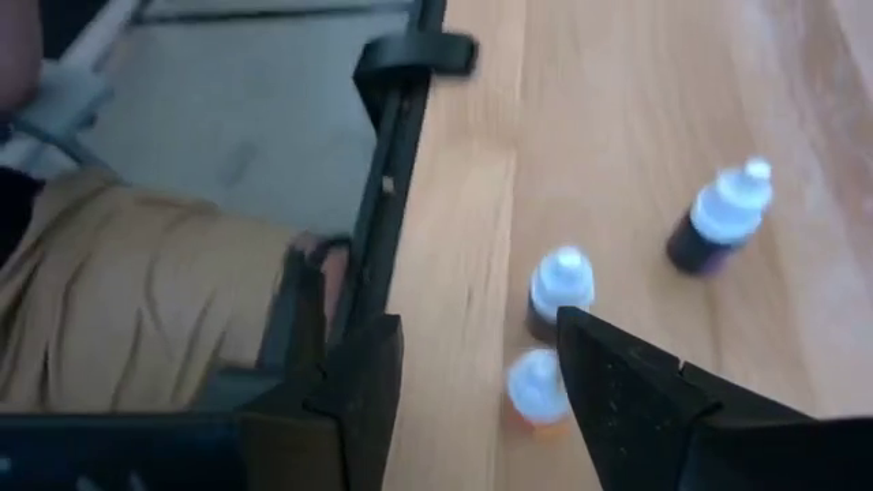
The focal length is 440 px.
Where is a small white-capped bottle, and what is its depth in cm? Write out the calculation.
Pixel: (719, 224)
Opposite edges: (699, 192), (747, 239)
Size in the image = √((747 − 699)² + (239 − 192)²) = 67 px
Real size ≈ 1.9 cm
Distance from the camera = focal length × real size / size in the image = 440 × 1.9 / 67 = 12.5 cm
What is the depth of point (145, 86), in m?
1.40
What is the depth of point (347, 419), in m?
0.06
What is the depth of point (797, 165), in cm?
16.5
